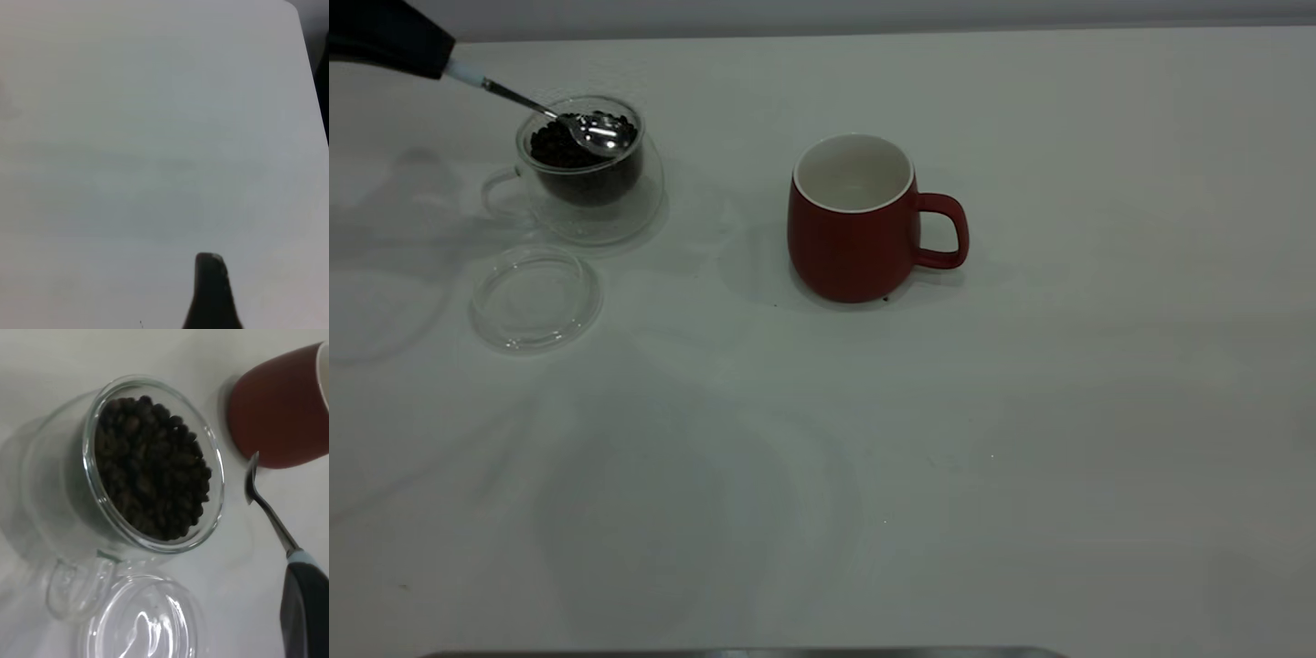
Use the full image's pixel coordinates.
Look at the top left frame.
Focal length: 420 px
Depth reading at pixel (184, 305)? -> 45.1 cm
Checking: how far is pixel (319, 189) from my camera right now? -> 54.5 cm
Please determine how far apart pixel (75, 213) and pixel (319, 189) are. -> 30.8 cm
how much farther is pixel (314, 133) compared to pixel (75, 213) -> 10.3 cm
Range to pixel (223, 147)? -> 55.9 cm
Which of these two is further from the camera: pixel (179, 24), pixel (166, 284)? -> pixel (179, 24)
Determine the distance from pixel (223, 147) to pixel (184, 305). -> 21.4 cm
